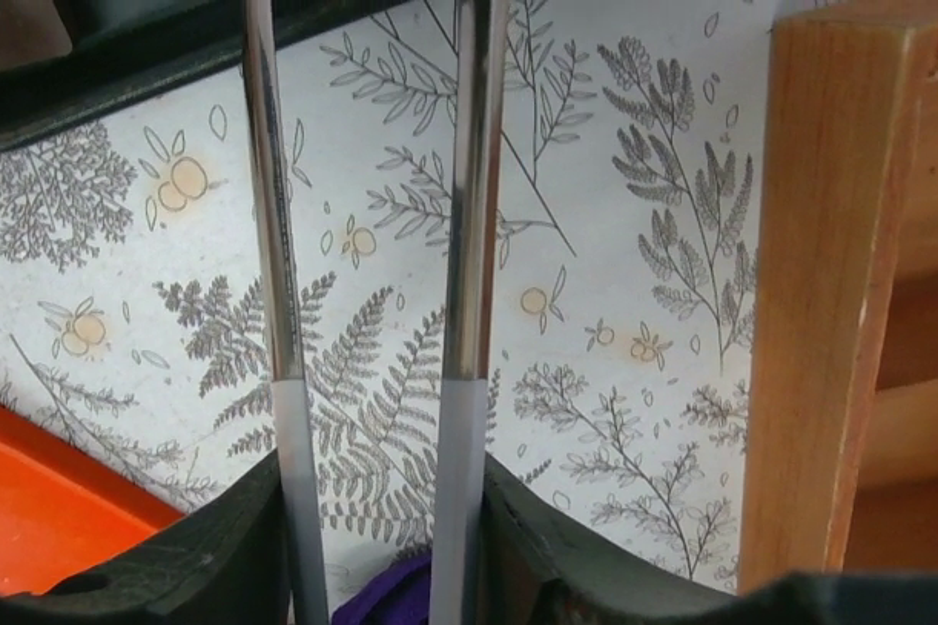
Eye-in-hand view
forward fingertip travel left to the black tray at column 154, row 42 - 8.3 cm
forward fingertip travel left to the wooden divided crate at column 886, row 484 - 4.4 cm
the wooden divided crate side relative to gripper (left/right) - right
the black tray offset from gripper (L/R) - 5.5 cm to the left
